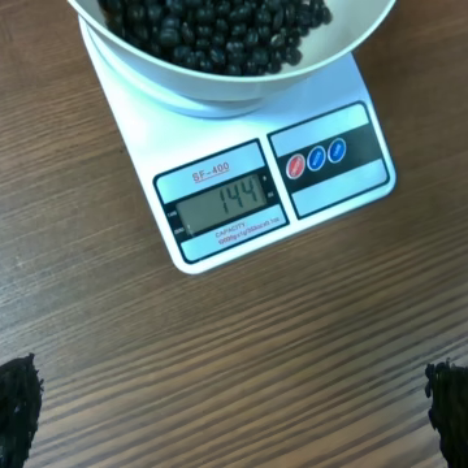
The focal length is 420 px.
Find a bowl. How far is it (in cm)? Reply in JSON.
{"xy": [159, 72], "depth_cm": 17.4}
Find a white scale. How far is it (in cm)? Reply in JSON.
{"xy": [254, 174], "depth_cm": 25.3}
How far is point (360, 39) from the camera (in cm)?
17.5
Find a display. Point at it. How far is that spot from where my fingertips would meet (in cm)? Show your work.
Where the fingertips would meet: at (241, 384), depth ≈ 9.5 cm
Display: at (234, 199), depth ≈ 25.2 cm
Forward = object depth − fingertip depth = 25.2 − 9.5 = 15.7 cm
Right of the fingertips ≈ -0.6 cm
Down from the fingertips ≈ -5.5 cm
Total distance = √(forward² + right² + down²) = √(15.7² + (-0.6)² + (-5.5)²) = 16.6 cm
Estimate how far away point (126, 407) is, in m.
0.25
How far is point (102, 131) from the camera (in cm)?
26.1
